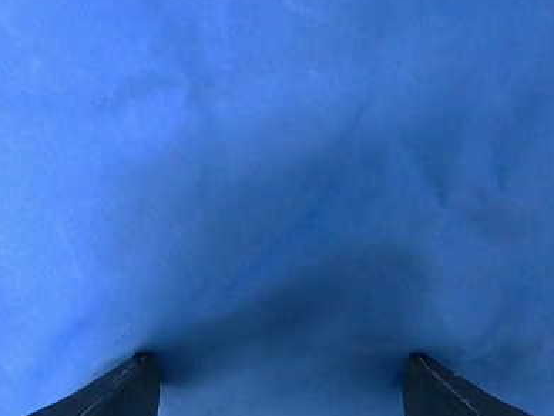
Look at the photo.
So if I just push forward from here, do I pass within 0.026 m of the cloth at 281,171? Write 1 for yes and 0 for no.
0
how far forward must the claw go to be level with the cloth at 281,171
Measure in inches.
0.9 in
